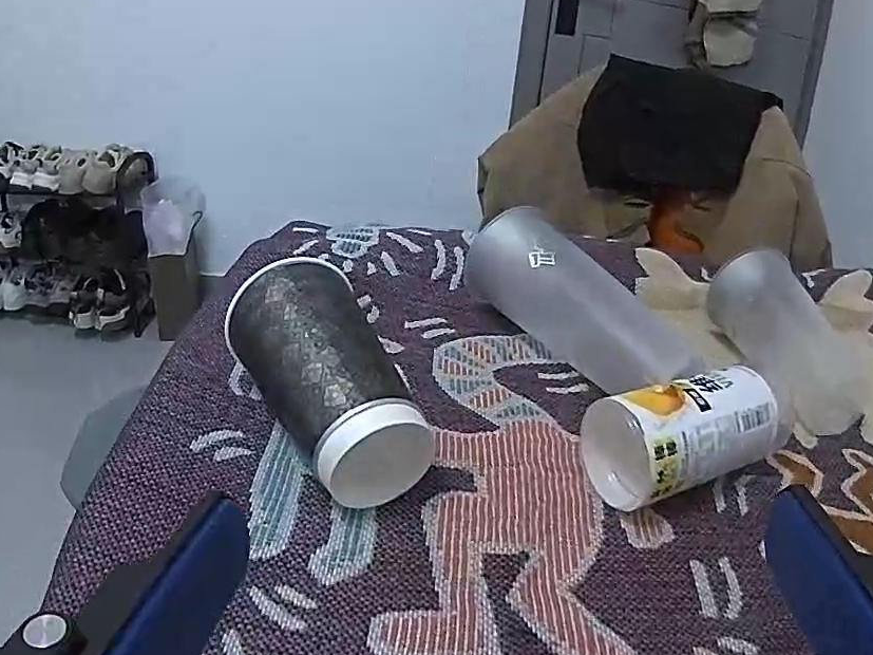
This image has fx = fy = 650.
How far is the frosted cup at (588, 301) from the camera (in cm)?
47.1
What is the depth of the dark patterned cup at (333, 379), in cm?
34.8
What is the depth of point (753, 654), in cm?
26.1
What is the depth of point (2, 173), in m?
1.424
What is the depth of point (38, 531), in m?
1.046
